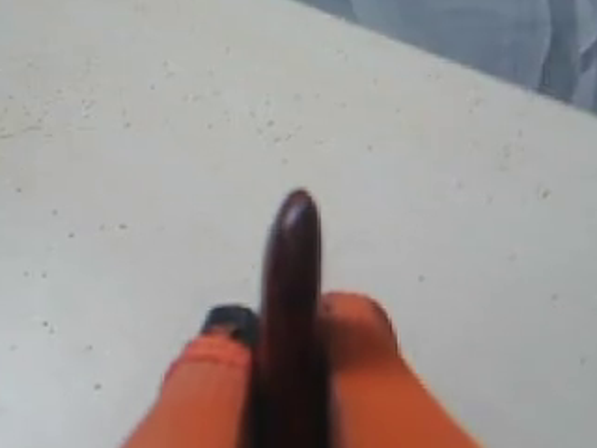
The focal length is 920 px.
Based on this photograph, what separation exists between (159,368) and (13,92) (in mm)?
209

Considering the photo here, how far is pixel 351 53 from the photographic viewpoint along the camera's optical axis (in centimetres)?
44.6

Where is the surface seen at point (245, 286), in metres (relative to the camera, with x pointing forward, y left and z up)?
(0.341, 0.020, -0.023)

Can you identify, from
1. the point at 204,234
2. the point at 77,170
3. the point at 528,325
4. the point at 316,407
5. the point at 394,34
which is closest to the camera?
the point at 316,407

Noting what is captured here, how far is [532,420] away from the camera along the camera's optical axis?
28.4 cm

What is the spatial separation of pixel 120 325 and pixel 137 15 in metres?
0.23

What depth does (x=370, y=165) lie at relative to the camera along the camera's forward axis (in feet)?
1.25

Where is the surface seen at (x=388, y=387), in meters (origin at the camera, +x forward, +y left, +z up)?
(0.095, -0.009, -0.016)

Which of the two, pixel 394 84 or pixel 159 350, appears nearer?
pixel 159 350

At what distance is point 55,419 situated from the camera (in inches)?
12.18

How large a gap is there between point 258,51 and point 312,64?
0.03 meters

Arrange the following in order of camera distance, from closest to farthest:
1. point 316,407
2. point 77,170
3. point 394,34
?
1. point 316,407
2. point 77,170
3. point 394,34

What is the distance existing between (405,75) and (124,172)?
13.8 cm

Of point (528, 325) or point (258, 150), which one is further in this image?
point (258, 150)

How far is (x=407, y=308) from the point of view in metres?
0.32

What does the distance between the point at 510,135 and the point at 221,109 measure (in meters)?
0.13

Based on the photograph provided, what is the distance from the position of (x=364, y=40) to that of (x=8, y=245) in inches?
7.80

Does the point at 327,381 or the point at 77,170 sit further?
the point at 77,170

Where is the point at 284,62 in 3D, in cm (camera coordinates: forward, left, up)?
(44.9, 0.7, 8.0)

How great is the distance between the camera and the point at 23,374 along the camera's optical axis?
0.33m

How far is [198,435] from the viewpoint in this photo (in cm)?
8.6

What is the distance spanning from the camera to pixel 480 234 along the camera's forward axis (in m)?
0.34

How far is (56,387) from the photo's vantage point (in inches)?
12.56
